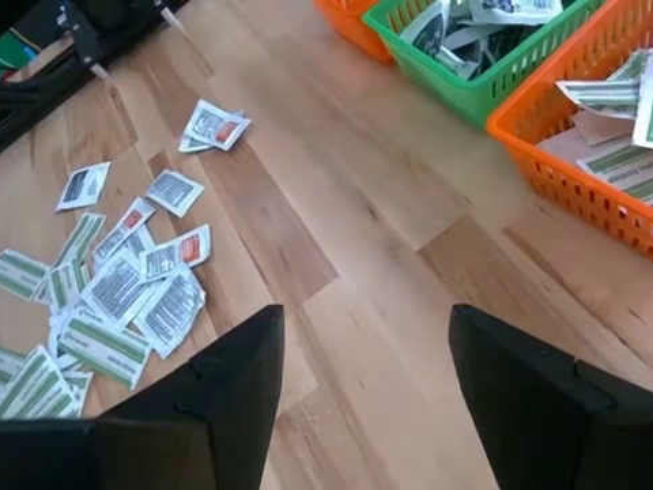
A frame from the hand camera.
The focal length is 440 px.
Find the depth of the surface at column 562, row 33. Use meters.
0.227 meters
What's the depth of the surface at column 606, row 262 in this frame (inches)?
8.4 inches
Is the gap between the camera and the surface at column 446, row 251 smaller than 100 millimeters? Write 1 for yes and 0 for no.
0
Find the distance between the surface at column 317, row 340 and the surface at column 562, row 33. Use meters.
0.213 meters
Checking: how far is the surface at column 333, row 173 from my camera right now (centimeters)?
31.3 centimeters
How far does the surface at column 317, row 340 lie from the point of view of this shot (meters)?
0.257 meters
